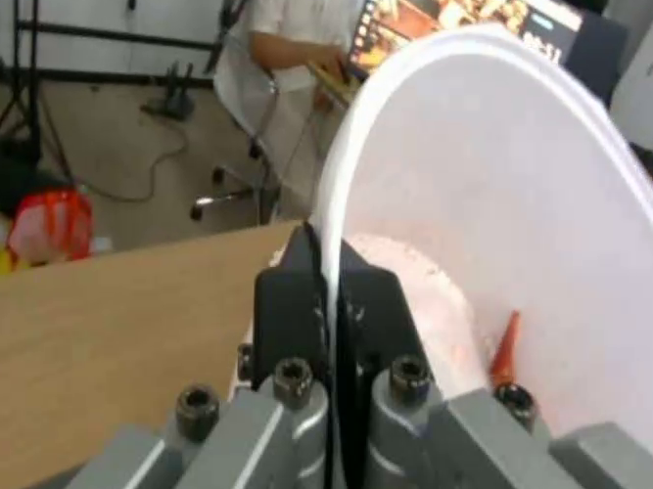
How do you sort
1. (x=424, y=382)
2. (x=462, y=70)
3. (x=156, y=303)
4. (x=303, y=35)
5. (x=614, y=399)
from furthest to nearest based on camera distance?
(x=303, y=35) → (x=156, y=303) → (x=614, y=399) → (x=462, y=70) → (x=424, y=382)

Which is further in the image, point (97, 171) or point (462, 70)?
point (97, 171)

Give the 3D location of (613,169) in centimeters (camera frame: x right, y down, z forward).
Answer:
(12.2, -2.4, 21.8)

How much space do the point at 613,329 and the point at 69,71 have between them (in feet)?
10.233

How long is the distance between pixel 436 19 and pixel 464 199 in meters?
1.353

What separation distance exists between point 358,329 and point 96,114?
2.908 m

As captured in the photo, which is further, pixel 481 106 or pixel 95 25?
pixel 95 25

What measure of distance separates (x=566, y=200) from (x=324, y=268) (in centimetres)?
14.8

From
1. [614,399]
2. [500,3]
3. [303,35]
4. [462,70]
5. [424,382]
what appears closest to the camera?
[424,382]

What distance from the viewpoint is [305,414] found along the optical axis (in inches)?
3.64

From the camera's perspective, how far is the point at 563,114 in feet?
0.691

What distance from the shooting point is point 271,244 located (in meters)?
0.915

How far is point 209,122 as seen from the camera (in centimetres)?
312.1

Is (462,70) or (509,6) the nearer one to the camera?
(462,70)

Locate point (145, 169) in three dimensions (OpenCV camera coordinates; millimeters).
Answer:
(-972, -304, 2469)

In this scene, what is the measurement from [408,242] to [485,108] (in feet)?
0.198

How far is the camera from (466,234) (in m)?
0.243

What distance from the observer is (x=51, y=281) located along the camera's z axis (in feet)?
2.086

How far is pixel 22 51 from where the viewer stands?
248.5 centimetres

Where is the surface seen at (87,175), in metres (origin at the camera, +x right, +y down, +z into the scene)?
(-1.180, -0.259, 2.240)

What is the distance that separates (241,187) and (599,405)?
2.538m

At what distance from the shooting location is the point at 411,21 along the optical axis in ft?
4.848

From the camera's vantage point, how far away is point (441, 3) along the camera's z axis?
1469mm
